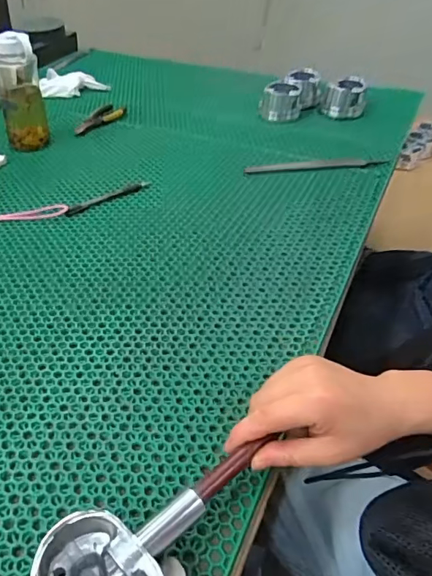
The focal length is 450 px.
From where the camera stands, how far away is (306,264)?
2.022 ft

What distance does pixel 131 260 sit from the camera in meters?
0.590

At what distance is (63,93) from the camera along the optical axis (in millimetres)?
1027

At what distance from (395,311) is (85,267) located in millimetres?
548

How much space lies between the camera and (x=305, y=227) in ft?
2.241

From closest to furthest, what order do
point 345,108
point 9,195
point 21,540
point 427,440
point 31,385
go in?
point 21,540, point 427,440, point 31,385, point 9,195, point 345,108

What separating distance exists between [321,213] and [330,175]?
108mm

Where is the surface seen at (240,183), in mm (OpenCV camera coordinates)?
(28, -161, 761)

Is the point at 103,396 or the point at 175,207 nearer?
the point at 103,396

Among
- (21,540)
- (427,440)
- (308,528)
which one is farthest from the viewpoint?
(308,528)

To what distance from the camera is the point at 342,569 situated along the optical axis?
481 mm

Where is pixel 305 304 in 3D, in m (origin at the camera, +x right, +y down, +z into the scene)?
(0.097, 0.024, 0.557)

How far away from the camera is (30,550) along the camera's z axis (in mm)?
306

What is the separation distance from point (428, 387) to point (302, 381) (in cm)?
9.8

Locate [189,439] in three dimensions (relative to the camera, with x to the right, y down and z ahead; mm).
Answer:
(-27, 140, 399)

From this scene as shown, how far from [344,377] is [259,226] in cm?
34.8

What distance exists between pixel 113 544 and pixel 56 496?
9.2cm

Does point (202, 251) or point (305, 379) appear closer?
point (305, 379)

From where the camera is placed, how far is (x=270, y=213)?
27.65 inches

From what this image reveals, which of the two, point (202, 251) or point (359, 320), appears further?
point (359, 320)

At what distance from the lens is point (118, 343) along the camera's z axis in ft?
1.563

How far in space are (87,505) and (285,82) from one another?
0.897 m

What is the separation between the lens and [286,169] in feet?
2.594
